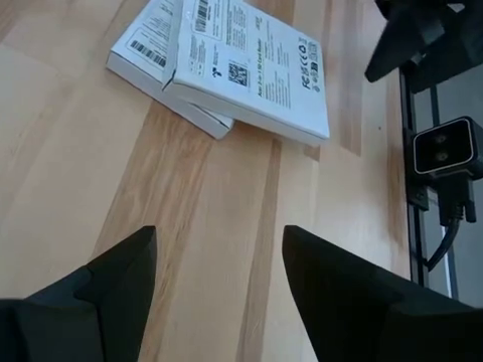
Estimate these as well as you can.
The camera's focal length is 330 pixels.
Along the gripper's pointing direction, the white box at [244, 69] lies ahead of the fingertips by 11.5 centimetres.
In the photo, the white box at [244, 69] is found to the right of the gripper.
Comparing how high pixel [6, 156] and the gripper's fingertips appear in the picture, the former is higher.
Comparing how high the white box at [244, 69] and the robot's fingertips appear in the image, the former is higher.
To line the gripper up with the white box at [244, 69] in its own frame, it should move 2.0 centimetres right and 5.4 centimetres up.
